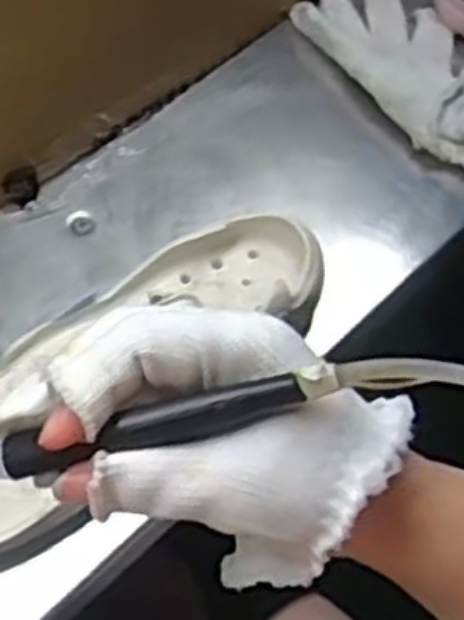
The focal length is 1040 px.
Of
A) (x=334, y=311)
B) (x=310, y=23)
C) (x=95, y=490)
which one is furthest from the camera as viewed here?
(x=310, y=23)

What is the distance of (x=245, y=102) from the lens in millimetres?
756

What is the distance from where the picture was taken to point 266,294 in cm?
62.0

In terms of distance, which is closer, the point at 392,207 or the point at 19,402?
the point at 19,402

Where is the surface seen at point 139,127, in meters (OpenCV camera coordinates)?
(-0.066, -0.130, 0.733)

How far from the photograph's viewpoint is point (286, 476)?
329mm

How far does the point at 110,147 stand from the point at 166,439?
0.424 metres

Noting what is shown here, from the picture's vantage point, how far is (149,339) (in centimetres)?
33.4

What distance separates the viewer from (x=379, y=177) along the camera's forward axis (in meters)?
0.738

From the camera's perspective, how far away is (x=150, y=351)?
33.3cm

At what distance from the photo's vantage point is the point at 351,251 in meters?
0.730

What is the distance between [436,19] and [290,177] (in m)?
0.193

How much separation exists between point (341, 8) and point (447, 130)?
137 millimetres

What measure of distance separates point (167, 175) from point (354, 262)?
144mm

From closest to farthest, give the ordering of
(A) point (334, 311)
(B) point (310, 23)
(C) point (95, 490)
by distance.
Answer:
1. (C) point (95, 490)
2. (A) point (334, 311)
3. (B) point (310, 23)

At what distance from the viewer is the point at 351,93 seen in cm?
76.1

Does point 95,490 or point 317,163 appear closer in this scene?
point 95,490

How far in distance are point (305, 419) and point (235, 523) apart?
39 mm

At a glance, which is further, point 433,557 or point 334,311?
point 334,311

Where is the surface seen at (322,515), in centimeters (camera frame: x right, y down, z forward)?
(2.8, 6.4, 32.9)

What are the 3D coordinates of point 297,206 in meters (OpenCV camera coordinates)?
(0.047, -0.074, 0.740)

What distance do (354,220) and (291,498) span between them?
1.408 ft

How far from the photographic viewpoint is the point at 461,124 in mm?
743
